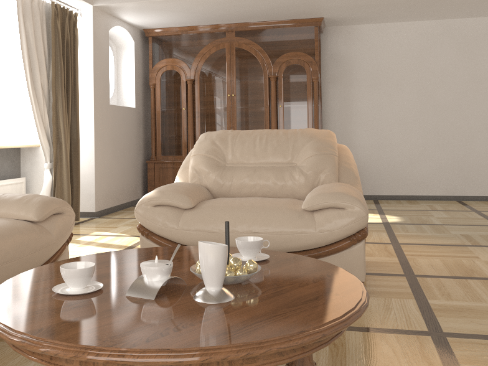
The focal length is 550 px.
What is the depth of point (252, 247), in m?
2.021
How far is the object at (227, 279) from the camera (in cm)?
176.2
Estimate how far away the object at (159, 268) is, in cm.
165.4
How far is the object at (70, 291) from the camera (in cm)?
167.0
